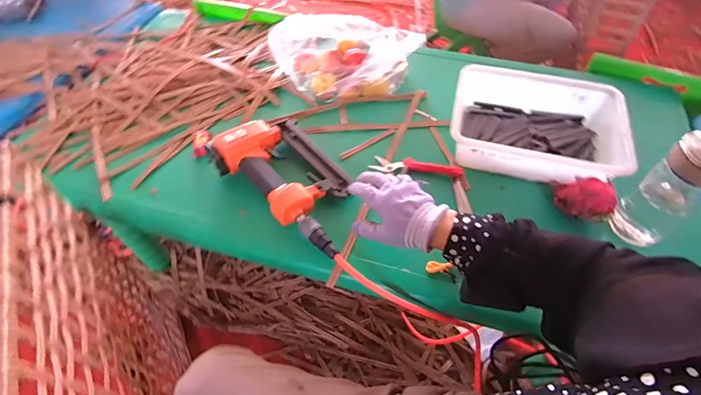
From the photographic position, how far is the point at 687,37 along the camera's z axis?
165.7 cm

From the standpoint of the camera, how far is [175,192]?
0.62m

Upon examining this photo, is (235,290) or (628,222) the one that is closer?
(628,222)

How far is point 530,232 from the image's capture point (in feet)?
1.33

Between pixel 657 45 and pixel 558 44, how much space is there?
0.86 meters

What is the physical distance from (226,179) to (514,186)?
1.569ft

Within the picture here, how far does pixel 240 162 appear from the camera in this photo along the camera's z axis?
23.73 inches

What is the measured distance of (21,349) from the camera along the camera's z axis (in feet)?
1.12

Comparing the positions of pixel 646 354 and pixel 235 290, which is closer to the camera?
pixel 646 354

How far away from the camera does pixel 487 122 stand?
2.321ft

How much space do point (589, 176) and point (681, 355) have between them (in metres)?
0.42

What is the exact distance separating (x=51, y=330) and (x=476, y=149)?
60.1 cm

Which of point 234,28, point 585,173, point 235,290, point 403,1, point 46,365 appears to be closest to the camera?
point 46,365

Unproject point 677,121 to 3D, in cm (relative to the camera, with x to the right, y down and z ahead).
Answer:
(66.1, -15.4, 75.9)

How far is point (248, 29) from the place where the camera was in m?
0.89

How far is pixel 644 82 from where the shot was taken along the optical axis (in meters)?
0.78

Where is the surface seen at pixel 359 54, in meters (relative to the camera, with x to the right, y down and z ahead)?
(0.017, -0.290, 0.760)

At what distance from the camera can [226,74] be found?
0.76m

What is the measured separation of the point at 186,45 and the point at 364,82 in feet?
1.40

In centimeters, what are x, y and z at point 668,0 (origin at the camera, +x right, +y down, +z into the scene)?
(147.0, -91.0, 173.4)

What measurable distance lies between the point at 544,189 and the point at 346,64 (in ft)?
1.40

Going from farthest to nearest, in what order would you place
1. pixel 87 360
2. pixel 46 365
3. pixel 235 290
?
pixel 235 290
pixel 87 360
pixel 46 365

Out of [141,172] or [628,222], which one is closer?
[628,222]
